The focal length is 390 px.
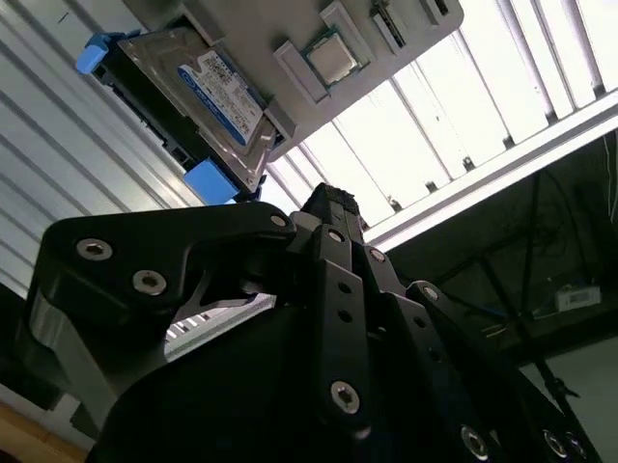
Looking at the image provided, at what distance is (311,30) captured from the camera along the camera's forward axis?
30.7 cm

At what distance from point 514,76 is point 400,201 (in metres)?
0.15

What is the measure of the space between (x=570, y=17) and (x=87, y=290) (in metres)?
0.39

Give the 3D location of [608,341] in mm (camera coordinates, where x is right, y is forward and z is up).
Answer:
(1270, 1594, -473)

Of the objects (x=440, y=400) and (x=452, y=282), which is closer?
(x=440, y=400)

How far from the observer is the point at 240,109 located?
27.2 centimetres

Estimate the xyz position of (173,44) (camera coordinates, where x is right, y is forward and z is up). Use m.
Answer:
(-0.082, 0.234, 0.114)

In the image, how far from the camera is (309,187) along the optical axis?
0.39 m

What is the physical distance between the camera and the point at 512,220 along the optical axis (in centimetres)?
131.6

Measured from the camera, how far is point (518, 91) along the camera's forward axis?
0.33 m

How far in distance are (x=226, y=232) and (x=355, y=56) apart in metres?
0.26

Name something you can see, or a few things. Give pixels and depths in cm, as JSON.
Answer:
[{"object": "small chip", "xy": [332, 59], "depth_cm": 31.0}, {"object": "disk", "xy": [209, 93], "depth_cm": 24.1}]

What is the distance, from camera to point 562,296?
1471mm

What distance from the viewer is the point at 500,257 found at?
1395 mm

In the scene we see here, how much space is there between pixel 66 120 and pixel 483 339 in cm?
40.7

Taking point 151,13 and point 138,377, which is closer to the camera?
point 138,377

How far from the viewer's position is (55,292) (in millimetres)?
68

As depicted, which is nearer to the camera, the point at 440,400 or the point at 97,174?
the point at 440,400
